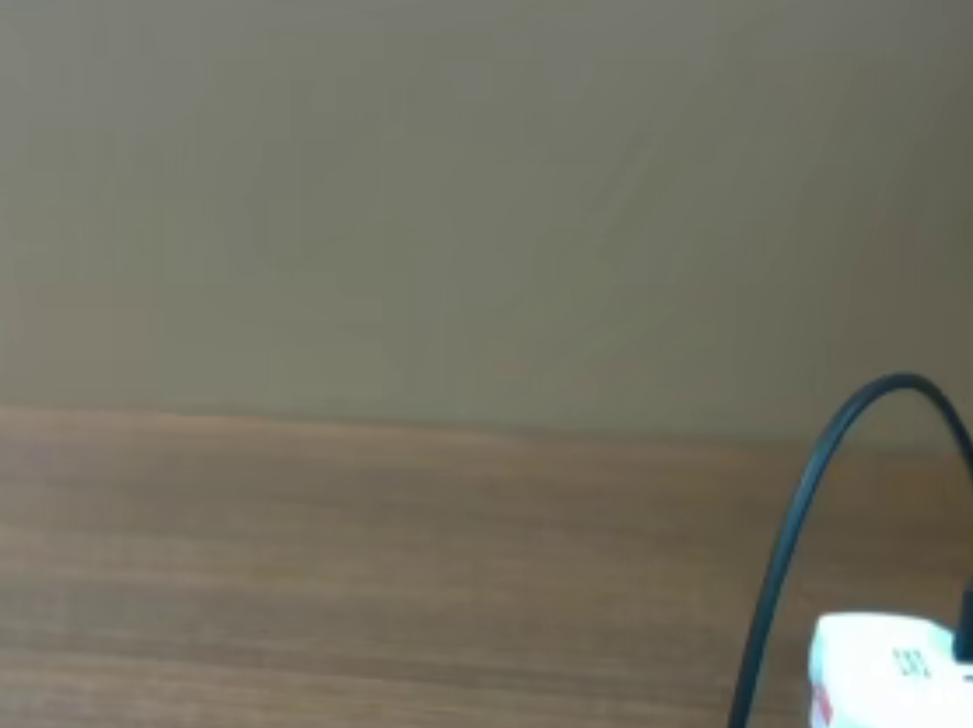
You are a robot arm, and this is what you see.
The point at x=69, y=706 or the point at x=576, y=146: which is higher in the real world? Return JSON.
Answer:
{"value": "point at x=576, y=146"}
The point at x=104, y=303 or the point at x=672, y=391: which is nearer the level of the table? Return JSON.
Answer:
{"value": "point at x=672, y=391"}
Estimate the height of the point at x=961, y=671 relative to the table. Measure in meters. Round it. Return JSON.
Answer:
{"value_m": 0.06}
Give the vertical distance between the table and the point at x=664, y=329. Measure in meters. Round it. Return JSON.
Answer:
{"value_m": 0.06}
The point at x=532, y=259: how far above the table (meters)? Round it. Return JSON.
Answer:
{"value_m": 0.10}
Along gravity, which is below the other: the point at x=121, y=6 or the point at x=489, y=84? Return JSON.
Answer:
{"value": "point at x=489, y=84"}
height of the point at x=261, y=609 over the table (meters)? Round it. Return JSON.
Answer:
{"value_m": 0.00}
